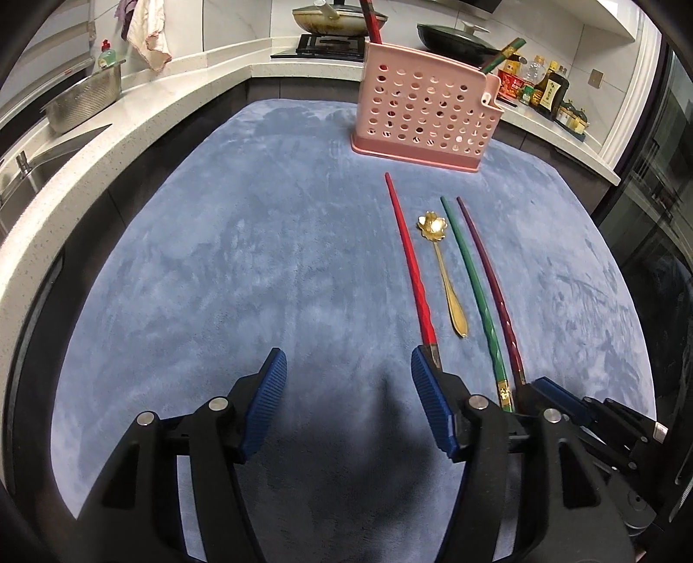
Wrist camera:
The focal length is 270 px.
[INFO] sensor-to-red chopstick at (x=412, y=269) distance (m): 0.206
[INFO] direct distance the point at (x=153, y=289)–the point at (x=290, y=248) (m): 0.120
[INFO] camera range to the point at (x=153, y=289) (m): 0.172
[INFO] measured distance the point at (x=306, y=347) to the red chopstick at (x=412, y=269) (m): 0.101
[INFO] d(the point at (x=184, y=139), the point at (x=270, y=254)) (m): 0.350
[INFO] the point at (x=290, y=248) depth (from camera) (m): 0.209
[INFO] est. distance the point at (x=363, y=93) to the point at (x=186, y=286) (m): 0.271
